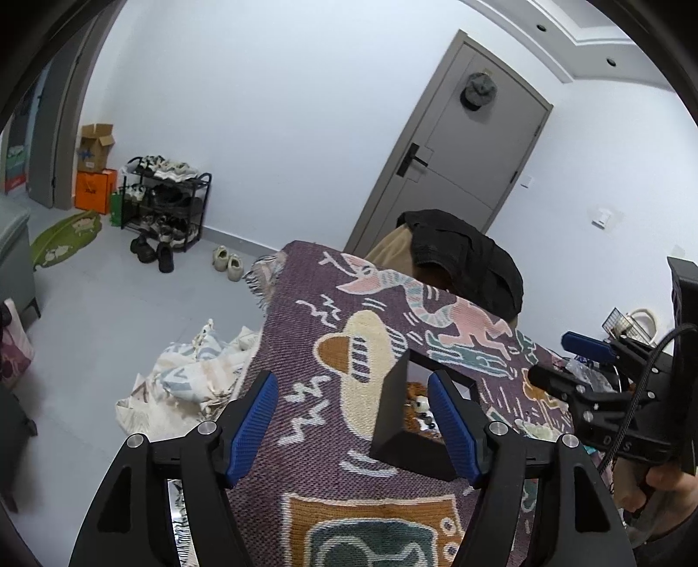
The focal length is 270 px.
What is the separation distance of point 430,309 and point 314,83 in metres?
1.491

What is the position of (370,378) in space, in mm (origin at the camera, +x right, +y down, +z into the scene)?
(23, 91, 317)

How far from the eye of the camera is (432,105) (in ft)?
4.116

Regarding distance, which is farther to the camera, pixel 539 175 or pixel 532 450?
pixel 539 175

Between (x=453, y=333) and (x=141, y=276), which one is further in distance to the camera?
(x=141, y=276)

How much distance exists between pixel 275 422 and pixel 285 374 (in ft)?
0.186

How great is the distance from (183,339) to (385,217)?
1.384 m

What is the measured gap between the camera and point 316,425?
9.23 inches

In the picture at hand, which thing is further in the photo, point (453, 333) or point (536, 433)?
point (453, 333)

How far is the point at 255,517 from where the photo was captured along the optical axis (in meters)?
0.134

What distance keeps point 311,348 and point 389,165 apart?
1513 millimetres

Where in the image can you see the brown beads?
(412, 393)

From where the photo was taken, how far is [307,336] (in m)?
0.324

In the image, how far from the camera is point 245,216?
1638 mm

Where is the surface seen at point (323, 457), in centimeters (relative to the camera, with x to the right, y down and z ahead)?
(-2.5, 13.7, 21.0)

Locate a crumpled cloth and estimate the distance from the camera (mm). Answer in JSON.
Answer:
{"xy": [192, 375], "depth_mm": 365}

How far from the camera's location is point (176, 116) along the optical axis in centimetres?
114.7

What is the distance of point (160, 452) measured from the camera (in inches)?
2.39

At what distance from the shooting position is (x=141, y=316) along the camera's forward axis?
99.2 centimetres
